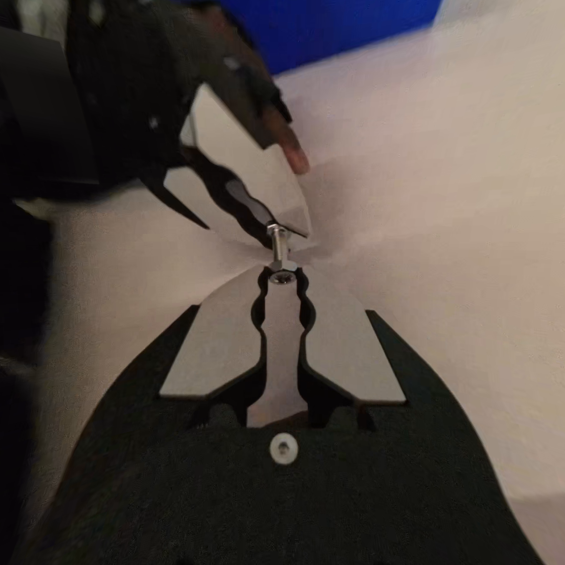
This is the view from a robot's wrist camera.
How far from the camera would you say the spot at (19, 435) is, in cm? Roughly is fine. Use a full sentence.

By my estimate, the spot at (19, 435) is 19 cm from the camera.

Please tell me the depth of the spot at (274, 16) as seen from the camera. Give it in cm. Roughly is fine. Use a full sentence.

The distance between the camera and the spot at (274, 16) comes out to 21 cm.

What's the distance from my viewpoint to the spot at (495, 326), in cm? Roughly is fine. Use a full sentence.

From the viewpoint of this photo, the spot at (495, 326) is 14 cm away.

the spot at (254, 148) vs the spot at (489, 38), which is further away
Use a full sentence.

Of the spot at (254, 148) and the spot at (489, 38), the more distant from the viewpoint is the spot at (489, 38).

